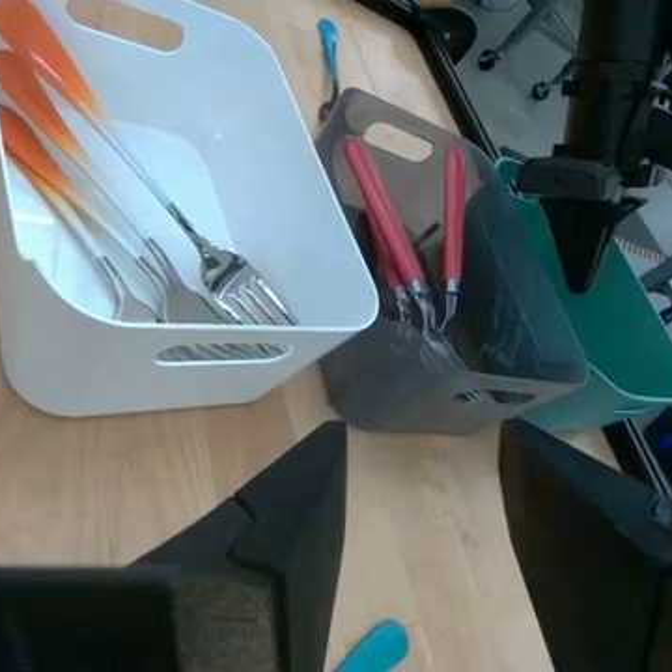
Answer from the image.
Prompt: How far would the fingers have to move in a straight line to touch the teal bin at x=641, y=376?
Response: 41.9 centimetres

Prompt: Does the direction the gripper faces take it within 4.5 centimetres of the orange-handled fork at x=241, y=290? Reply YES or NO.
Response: NO

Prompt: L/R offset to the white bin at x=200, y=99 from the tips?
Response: 10.3 centimetres to the left

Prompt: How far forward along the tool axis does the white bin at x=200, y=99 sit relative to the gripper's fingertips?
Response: 26.9 centimetres

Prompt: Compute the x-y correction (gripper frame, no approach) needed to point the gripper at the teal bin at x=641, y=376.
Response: 20.7 centimetres to the right and 13.9 centimetres down

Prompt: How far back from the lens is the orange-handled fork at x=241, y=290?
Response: 30.1 centimetres

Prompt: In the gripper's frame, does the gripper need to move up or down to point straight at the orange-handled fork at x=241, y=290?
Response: down

